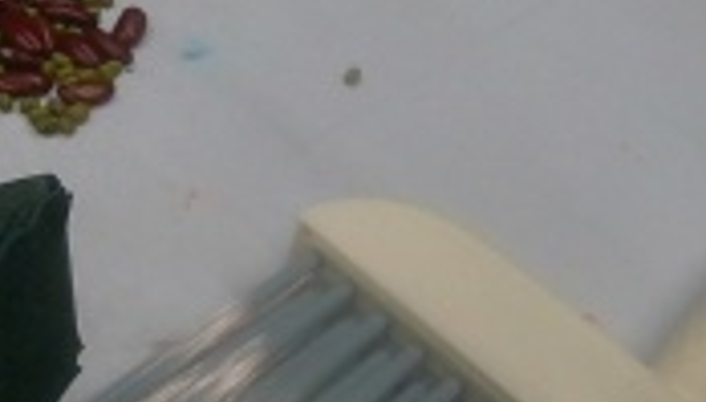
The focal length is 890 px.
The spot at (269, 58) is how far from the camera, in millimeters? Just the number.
263
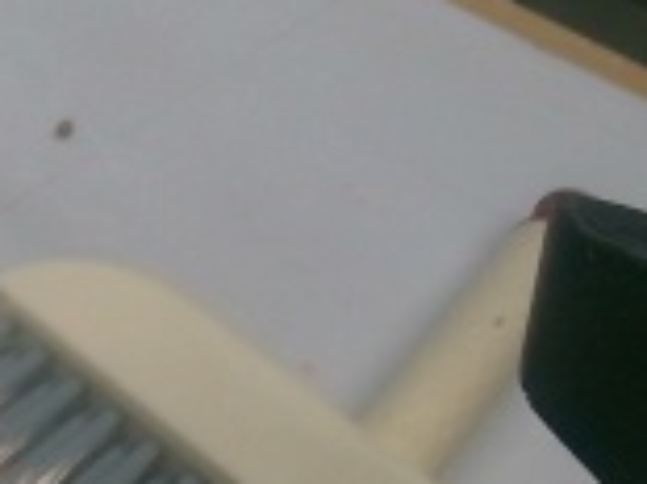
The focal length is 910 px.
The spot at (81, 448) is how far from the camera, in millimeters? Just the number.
169
